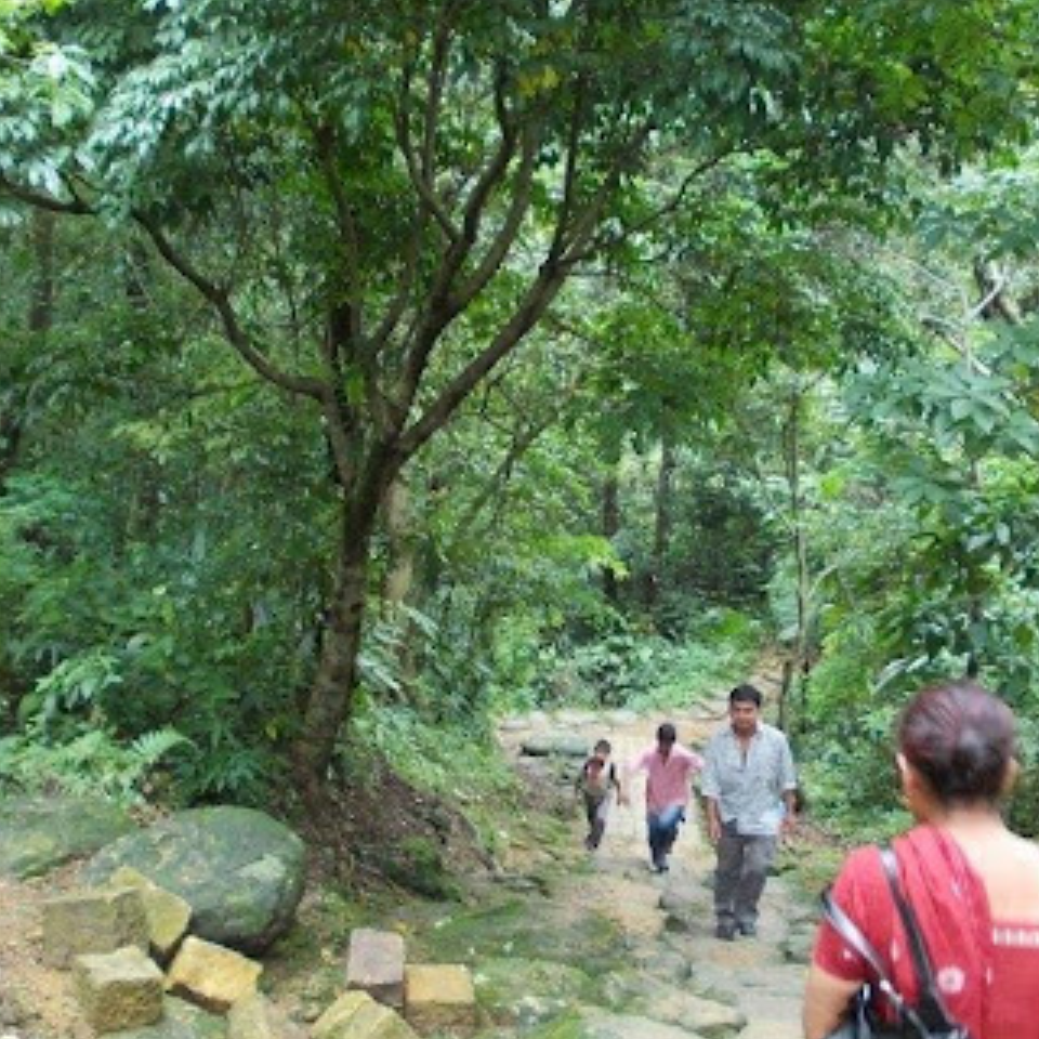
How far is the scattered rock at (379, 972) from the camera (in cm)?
632.8
